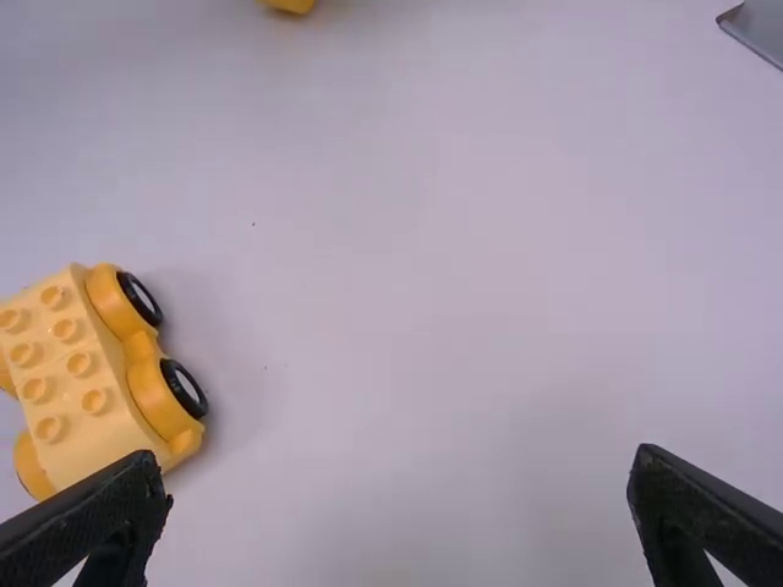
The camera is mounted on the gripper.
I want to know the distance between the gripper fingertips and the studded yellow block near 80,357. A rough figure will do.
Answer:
0.14m
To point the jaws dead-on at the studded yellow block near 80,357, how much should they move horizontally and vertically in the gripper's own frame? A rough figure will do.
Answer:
left: 0.11m and down: 0.02m
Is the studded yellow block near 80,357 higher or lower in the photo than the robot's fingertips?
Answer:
higher
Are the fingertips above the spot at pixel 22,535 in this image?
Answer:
yes
